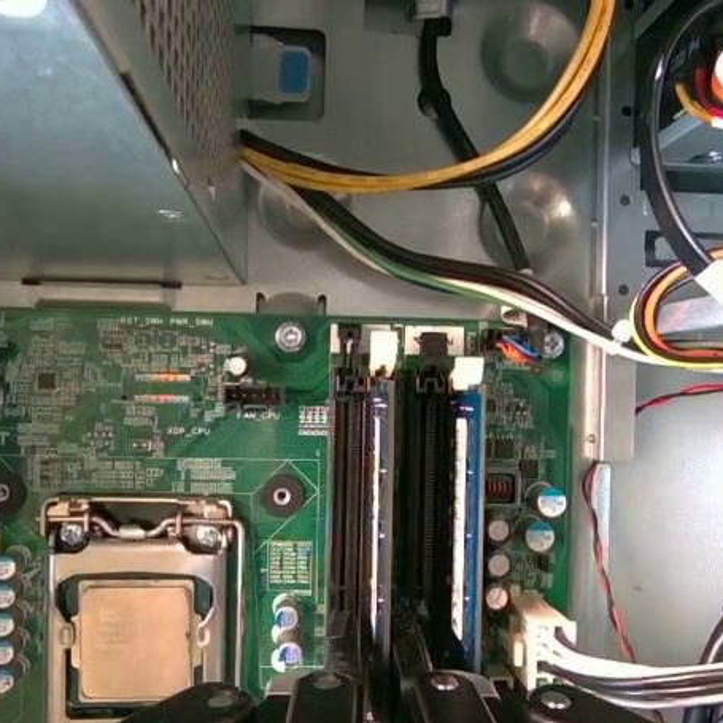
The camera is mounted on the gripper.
> need width of the processor socket
I need it in centimetres.
3.0 centimeters
> Where along the depth axis is the green motherboard, counting from the camera (centimetres)?
17.0 centimeters
> what depth is the metal power supply box at
I need it in centimetres.
7.3 centimeters
> I'm wondering how far the metal power supply box located at x=5, y=143 is from the green motherboard located at x=115, y=398. I need it in centimetres.
10.4 centimeters
